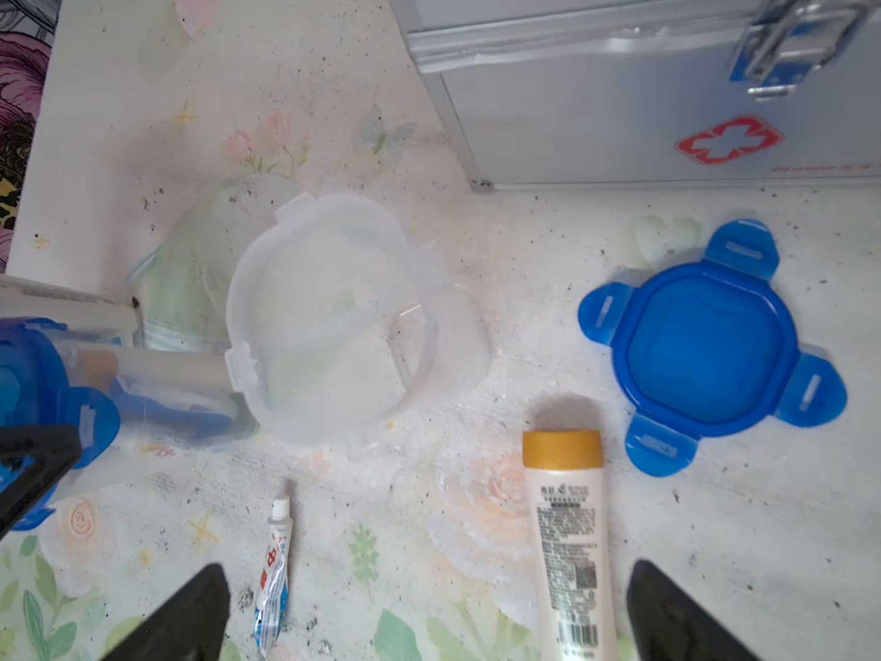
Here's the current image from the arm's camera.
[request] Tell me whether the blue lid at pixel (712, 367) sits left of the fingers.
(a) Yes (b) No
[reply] (b)
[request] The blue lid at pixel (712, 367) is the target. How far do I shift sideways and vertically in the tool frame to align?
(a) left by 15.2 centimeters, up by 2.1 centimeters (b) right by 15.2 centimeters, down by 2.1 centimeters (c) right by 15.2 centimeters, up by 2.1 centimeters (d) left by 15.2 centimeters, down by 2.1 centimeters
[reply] (b)
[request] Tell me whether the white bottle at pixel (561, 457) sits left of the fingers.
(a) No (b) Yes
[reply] (a)
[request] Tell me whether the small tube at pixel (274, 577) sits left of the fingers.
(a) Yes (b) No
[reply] (a)
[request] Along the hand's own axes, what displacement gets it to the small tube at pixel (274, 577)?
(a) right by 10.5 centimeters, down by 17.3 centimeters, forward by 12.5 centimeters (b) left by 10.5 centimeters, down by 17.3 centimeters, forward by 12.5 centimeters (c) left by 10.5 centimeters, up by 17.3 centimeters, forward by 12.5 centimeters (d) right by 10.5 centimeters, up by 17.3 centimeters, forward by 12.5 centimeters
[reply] (b)
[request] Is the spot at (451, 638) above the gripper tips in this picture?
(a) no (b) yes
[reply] (a)
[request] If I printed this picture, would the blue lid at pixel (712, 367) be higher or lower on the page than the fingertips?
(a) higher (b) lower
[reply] (a)
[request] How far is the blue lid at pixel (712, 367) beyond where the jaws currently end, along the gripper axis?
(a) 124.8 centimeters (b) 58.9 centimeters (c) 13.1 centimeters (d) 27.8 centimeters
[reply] (c)
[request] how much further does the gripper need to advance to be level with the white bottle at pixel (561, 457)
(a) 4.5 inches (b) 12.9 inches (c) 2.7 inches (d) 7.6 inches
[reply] (a)
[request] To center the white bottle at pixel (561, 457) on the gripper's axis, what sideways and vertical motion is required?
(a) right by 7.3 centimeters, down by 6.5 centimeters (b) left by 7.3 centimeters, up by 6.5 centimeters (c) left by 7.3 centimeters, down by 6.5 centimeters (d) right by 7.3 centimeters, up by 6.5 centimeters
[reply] (a)
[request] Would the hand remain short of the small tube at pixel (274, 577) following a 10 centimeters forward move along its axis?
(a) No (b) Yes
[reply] (b)
